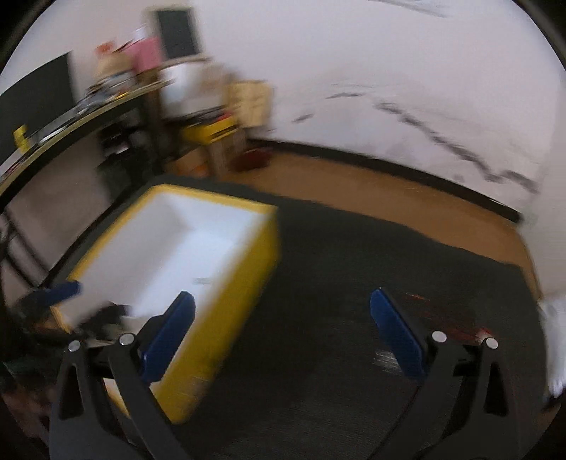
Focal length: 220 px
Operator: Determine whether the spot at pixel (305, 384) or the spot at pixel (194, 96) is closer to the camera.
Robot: spot at pixel (305, 384)
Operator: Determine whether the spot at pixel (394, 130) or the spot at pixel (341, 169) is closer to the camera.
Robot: spot at pixel (394, 130)
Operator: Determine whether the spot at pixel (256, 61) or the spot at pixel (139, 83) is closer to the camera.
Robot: spot at pixel (139, 83)
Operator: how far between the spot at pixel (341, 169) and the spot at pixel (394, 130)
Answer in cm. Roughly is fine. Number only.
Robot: 49
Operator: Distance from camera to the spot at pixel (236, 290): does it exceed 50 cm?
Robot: No.
